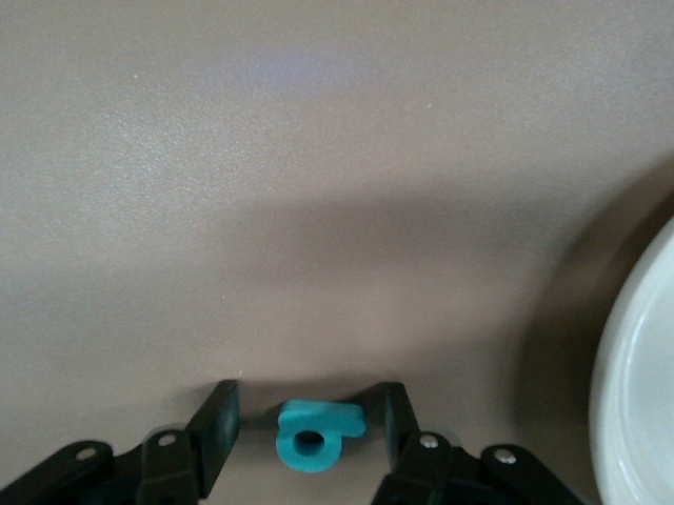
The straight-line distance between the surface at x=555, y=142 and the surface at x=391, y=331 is 9 cm.
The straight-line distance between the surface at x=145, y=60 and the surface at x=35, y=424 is 14 cm.
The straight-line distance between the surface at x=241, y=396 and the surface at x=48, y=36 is 14 cm.
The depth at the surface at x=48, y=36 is 13 cm.
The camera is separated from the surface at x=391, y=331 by 15 cm.
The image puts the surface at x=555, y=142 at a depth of 14 cm.
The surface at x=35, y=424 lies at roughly 15 cm from the camera.
